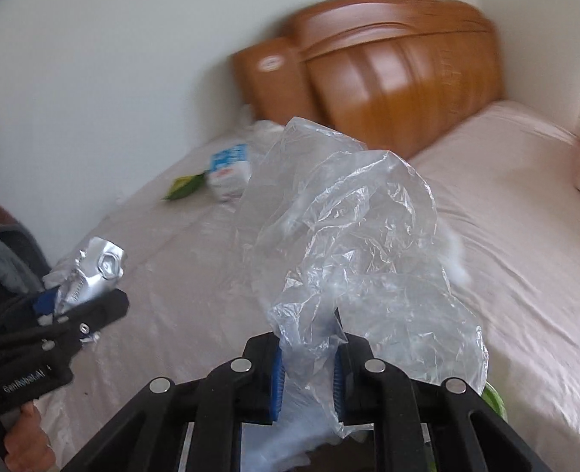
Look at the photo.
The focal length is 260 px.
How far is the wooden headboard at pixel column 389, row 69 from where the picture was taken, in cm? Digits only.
62
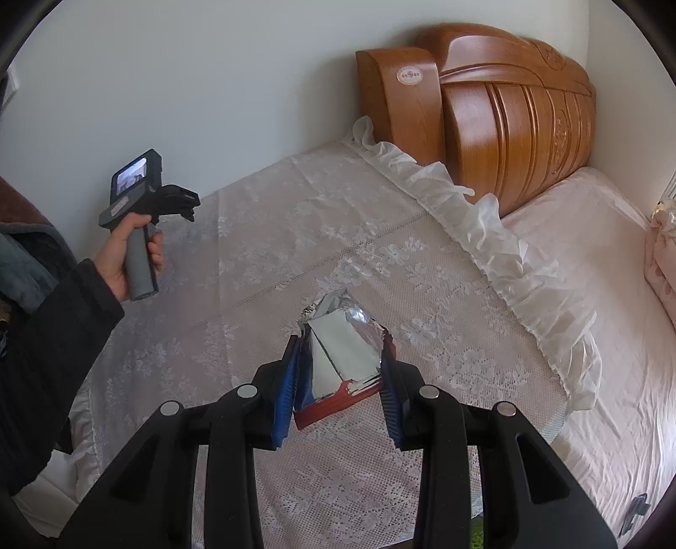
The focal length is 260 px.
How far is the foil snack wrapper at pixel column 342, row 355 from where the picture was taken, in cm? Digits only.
11
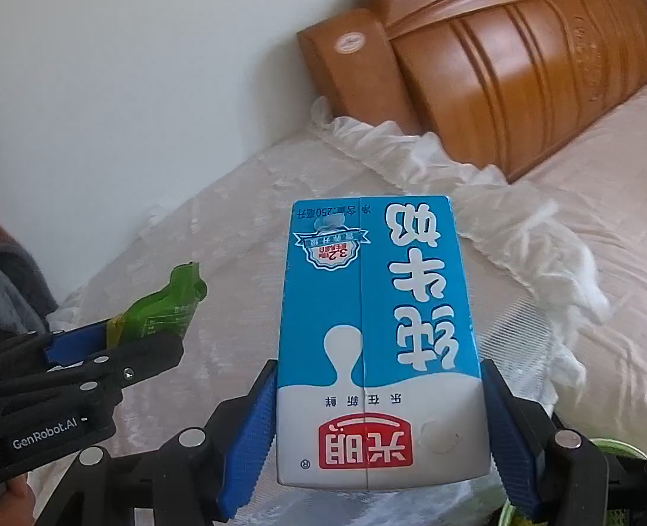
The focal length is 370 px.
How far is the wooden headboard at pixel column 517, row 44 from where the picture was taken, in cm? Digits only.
64
